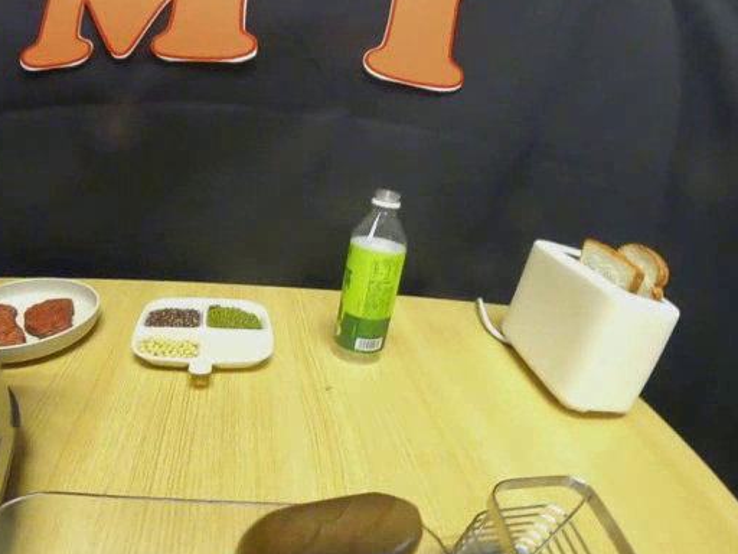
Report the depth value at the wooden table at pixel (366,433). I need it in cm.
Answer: ~37.7cm.
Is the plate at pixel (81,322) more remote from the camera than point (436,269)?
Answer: No.
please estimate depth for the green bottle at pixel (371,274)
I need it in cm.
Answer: ~47.4cm.
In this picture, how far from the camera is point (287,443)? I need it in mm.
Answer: ~344mm.
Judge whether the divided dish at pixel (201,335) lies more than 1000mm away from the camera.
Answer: No.
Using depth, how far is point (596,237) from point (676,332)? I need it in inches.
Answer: ~10.3in.
